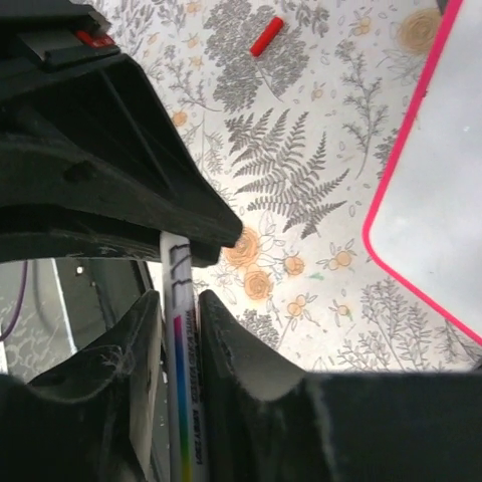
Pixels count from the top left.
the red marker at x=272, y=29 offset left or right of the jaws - Right 9 centimeters.
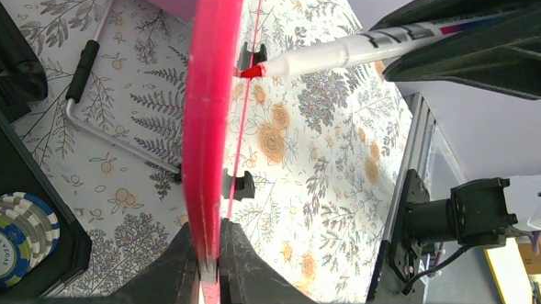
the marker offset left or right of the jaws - Right 5 centimeters.
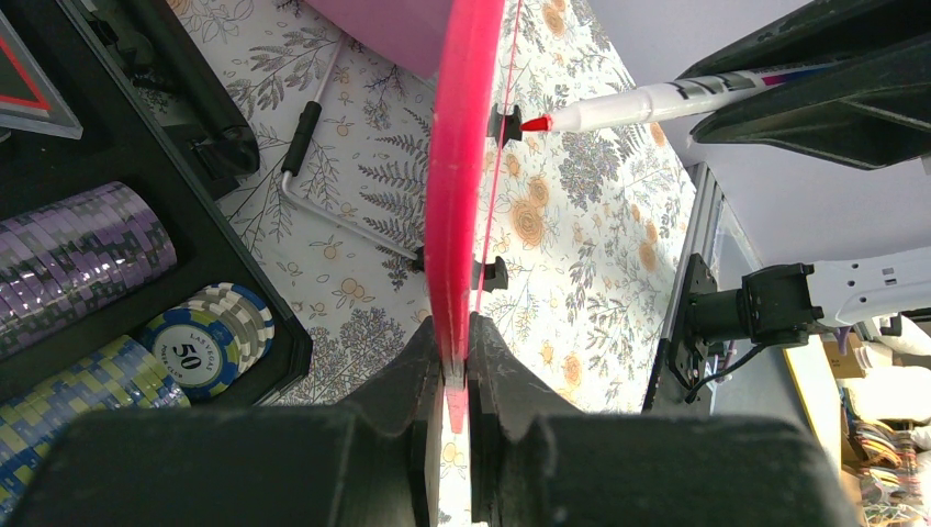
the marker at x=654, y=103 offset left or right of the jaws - Right 5 centimeters.
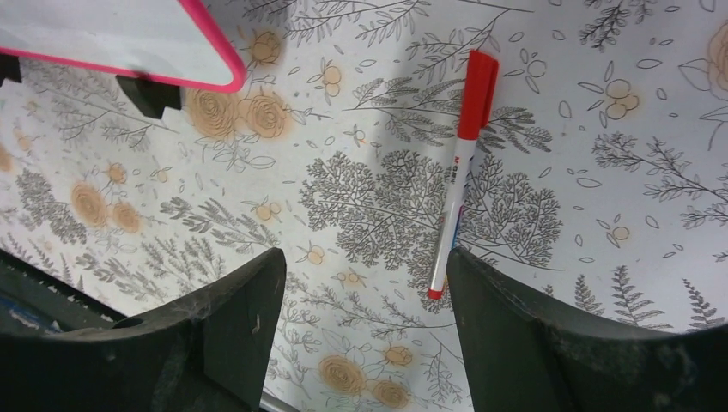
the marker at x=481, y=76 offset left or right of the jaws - Right 5 centimeters.
